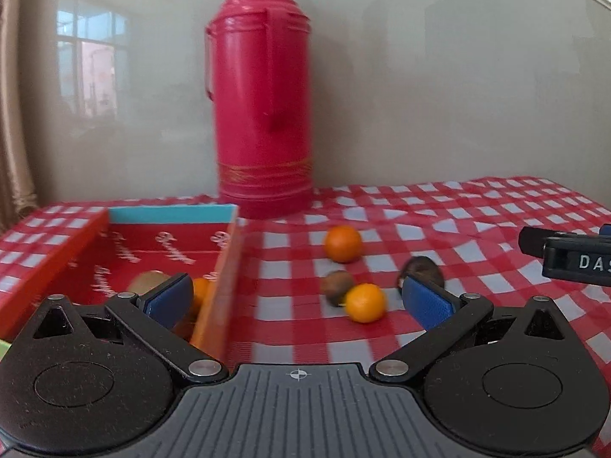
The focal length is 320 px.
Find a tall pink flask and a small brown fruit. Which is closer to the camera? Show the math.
Tall pink flask: at (262, 97), depth ≈ 38.1 cm
Small brown fruit: at (337, 284), depth ≈ 25.3 cm
Comparison: 25.3 < 38.1
Closer to the camera: small brown fruit
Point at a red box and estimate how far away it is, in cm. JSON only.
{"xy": [85, 246], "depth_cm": 27.7}
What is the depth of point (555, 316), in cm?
6.8
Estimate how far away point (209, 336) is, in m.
0.172
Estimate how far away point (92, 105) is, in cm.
51.1
